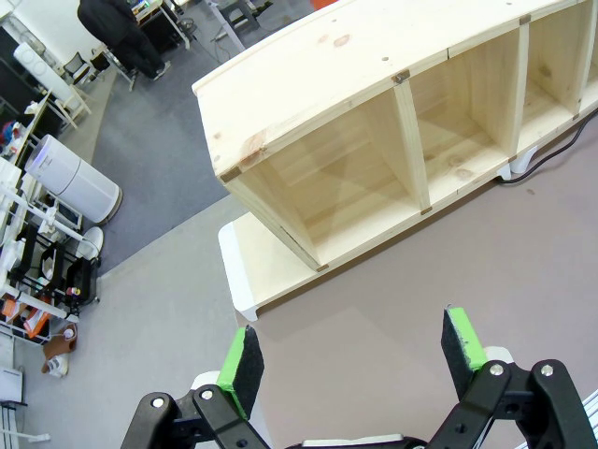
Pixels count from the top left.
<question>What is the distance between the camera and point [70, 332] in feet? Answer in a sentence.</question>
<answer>The camera sees point [70, 332] at a depth of 6.7 ft.</answer>
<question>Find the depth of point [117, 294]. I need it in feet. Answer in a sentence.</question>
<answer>From the lens, point [117, 294] is about 6.8 ft away.</answer>
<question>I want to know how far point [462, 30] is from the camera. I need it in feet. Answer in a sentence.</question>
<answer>Along the camera's viewing axis, point [462, 30] is 0.9 ft out.</answer>
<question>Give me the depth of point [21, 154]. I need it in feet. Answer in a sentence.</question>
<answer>The distance from the camera to point [21, 154] is 10.2 ft.</answer>
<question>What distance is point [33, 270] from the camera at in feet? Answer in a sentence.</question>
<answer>The camera sees point [33, 270] at a depth of 6.6 ft.</answer>
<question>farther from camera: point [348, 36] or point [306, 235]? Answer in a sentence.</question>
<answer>As for point [348, 36] and point [306, 235], the farther away is point [306, 235].</answer>
